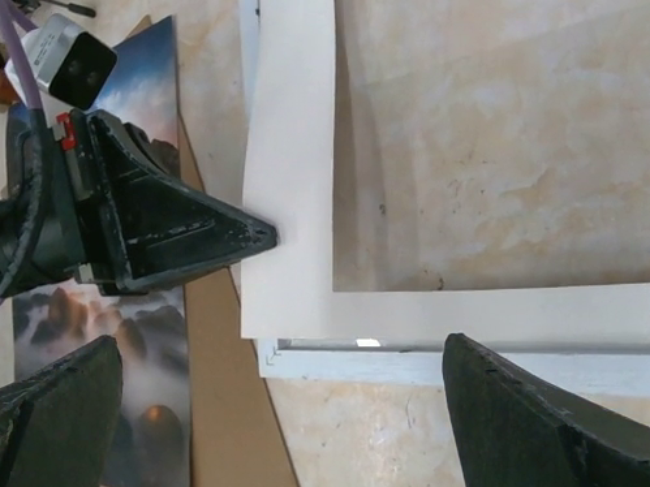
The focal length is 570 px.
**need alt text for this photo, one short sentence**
A black robot gripper at the corner of a white border over a white frame, with a landscape print to the left.

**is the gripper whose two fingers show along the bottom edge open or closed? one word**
Open

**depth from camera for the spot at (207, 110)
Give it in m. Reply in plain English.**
Around 0.431m.

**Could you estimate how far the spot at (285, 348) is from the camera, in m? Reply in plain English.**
About 0.348m from the camera.

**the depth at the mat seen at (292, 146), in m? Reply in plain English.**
I'd estimate 0.324m.

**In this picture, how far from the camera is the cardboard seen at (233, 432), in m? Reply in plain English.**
About 0.400m.

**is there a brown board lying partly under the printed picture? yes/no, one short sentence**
Yes, a brown board sticks out from under the picture on the left.

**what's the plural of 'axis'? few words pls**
It's 'axes'.

